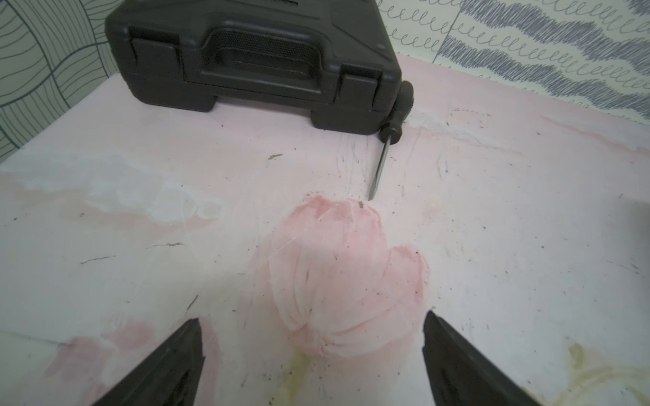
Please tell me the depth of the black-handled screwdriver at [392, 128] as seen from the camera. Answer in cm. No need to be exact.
23 cm
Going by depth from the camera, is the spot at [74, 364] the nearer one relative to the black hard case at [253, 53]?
yep
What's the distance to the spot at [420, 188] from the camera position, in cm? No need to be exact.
22 cm
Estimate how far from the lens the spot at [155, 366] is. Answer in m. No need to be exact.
0.07 m
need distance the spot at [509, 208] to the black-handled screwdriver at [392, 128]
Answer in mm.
127 mm
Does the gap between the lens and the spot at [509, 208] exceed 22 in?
nope
